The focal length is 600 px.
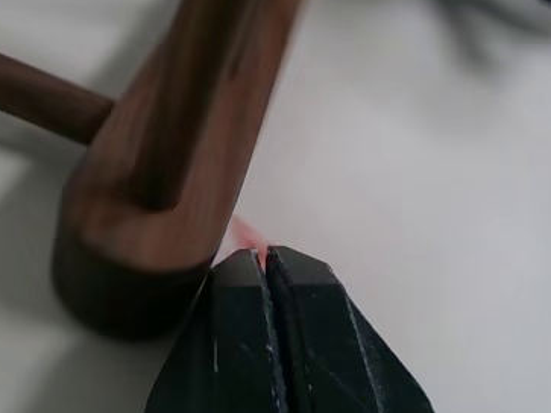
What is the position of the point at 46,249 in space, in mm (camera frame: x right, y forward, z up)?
(-37, 94, -7)

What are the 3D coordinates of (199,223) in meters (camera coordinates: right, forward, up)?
(-0.011, 0.085, -0.002)

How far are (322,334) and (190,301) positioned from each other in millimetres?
26

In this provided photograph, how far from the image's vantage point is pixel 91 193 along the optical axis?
0.082m

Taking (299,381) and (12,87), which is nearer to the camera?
(299,381)

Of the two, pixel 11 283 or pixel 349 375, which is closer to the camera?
pixel 349 375

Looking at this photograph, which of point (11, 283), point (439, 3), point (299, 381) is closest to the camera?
point (299, 381)

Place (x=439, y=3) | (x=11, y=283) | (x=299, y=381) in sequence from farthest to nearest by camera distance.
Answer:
(x=439, y=3)
(x=11, y=283)
(x=299, y=381)

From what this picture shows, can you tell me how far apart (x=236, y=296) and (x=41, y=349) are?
0.031 metres

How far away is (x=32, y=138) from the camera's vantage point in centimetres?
10.5

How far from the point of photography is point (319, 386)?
0.208ft

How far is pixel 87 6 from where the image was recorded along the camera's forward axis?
0.443ft

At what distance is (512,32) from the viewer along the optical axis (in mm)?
213

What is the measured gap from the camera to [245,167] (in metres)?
0.096

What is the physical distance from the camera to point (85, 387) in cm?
8.2

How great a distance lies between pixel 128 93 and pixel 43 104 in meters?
0.016

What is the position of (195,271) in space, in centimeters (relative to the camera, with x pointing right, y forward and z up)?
(-1.1, 8.2, -0.9)

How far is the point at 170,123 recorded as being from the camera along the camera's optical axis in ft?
0.243

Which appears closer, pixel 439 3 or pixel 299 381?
pixel 299 381

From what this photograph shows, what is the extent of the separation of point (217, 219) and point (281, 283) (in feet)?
0.046

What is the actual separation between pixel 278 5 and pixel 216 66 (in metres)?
0.068

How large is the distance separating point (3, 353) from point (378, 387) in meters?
0.052

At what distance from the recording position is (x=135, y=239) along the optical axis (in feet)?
0.263
